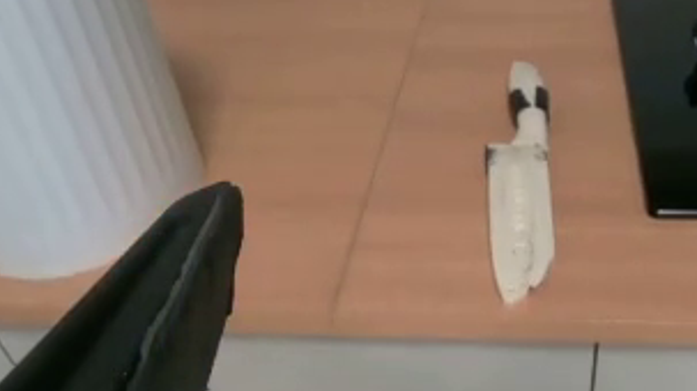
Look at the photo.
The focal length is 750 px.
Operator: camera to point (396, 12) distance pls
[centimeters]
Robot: About 77.0 cm.
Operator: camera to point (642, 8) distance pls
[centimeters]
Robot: About 70.9 cm.
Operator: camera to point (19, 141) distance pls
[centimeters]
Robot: About 46.3 cm.
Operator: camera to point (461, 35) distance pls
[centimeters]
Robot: About 71.1 cm.
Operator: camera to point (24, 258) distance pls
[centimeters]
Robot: About 51.1 cm.
